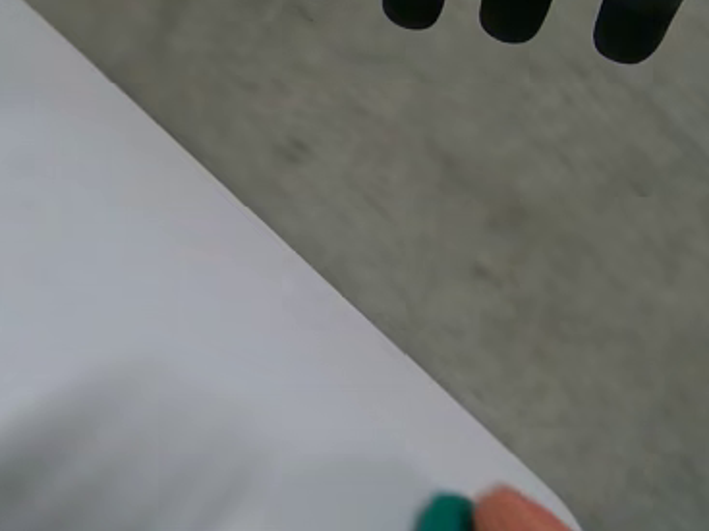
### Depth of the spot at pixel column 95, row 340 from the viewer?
Roughly 0.385 m from the viewpoint.

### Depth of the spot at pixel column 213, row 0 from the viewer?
Roughly 0.696 m from the viewpoint.

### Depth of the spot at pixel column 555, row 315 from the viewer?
Roughly 0.707 m from the viewpoint.

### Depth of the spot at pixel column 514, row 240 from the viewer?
Roughly 0.698 m from the viewpoint.

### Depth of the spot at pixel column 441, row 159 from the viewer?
Roughly 0.693 m from the viewpoint.

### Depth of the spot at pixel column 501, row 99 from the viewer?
Roughly 0.673 m from the viewpoint.

